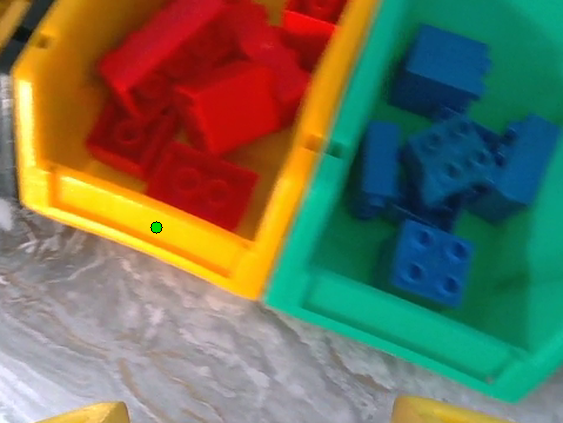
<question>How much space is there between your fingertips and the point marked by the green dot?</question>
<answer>12.7 cm</answer>
